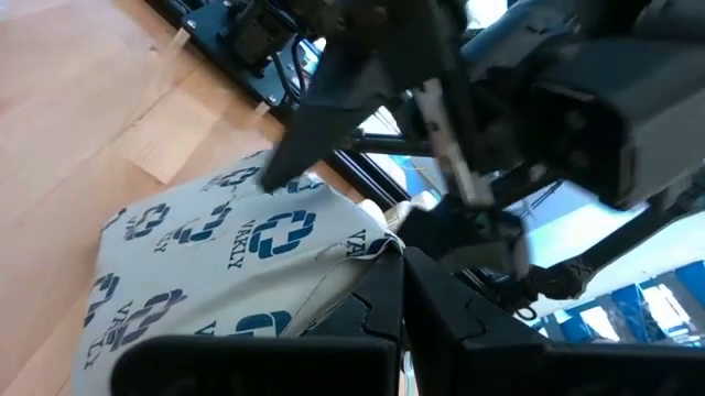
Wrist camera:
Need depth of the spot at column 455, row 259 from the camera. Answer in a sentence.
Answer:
That's 8.1 inches.
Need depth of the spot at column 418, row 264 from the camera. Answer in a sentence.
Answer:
That's 3.5 inches.
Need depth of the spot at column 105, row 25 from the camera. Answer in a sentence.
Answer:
That's 12.1 inches.
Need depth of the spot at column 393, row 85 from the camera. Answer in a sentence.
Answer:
That's 5.7 inches.
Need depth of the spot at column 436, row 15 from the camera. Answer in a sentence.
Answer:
That's 5.0 inches.
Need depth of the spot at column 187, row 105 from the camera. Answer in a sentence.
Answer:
That's 13.3 inches.
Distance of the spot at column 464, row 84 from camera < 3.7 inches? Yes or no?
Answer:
No.
